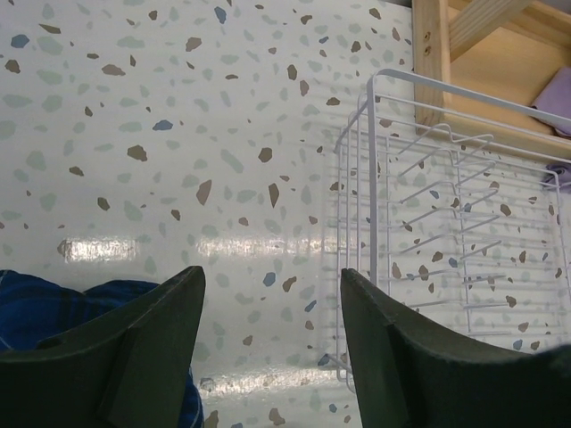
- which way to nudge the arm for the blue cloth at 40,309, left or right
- I'd say left.
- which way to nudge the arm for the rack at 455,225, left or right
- I'd say right.
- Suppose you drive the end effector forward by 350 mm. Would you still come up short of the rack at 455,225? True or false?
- false
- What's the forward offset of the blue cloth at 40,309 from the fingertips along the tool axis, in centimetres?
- 1.2 cm from the fingertips.
